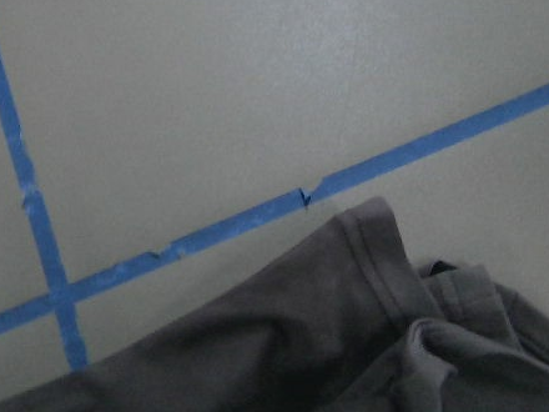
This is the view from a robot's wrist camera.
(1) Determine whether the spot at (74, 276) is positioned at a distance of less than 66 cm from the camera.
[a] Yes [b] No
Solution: a
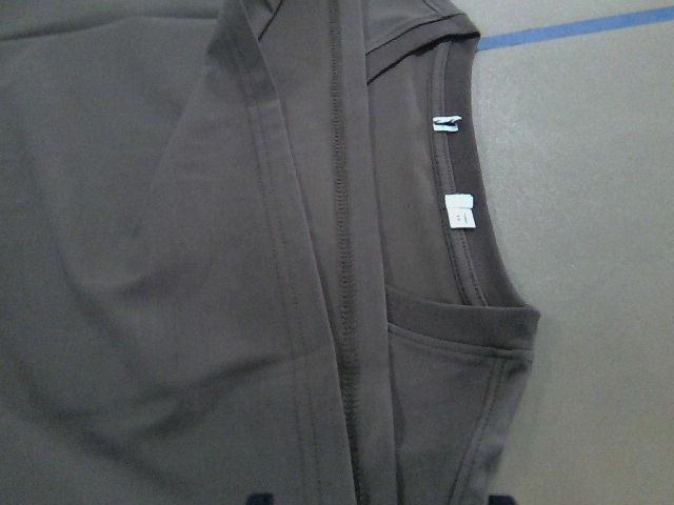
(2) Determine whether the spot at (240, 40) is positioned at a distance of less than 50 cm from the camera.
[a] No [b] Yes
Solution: b
